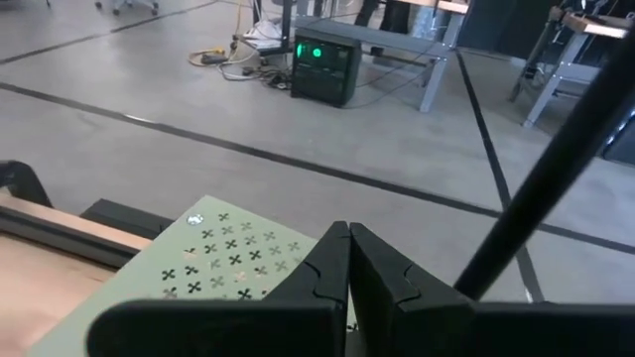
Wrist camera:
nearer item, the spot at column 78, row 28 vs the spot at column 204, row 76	the spot at column 204, row 76
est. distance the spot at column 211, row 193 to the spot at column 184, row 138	0.56 meters
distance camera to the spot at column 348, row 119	2.42 meters
